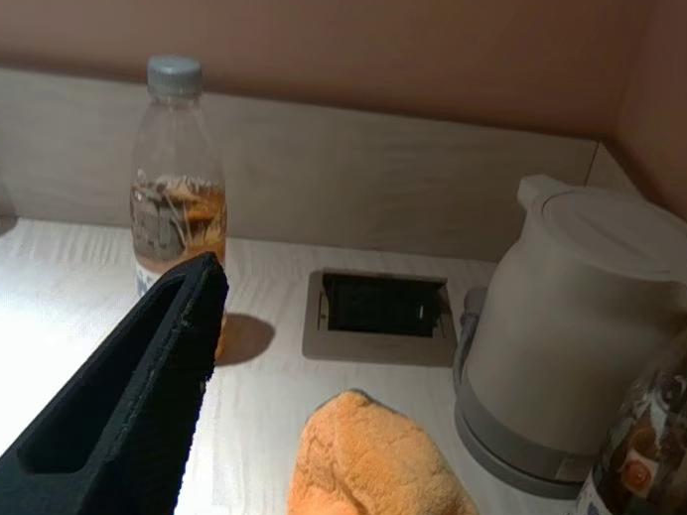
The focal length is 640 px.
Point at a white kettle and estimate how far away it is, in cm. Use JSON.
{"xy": [599, 277], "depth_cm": 36.4}
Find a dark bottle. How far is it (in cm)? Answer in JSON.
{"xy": [656, 483], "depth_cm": 31.4}
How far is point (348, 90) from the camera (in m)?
0.600
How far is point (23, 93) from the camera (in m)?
0.567
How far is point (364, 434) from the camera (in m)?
0.347
